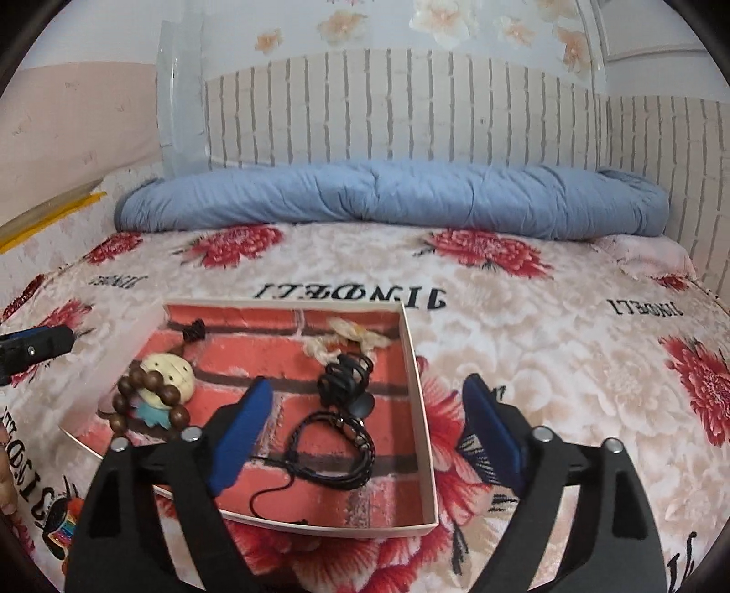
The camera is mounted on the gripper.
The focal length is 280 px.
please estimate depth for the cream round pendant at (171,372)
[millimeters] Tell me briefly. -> The camera is separated from the cream round pendant at (171,372) by 202 mm.
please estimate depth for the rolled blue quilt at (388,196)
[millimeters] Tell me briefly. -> The camera is separated from the rolled blue quilt at (388,196) by 662 mm.
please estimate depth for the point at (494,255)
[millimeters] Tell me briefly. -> The camera is separated from the point at (494,255) by 526 mm.
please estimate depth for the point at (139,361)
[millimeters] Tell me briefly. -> The camera is separated from the point at (139,361) by 252 mm.
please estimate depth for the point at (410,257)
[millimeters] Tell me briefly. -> The camera is separated from the point at (410,257) by 510 mm.
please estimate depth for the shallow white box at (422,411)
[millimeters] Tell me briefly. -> The camera is separated from the shallow white box at (422,411) by 192 mm.
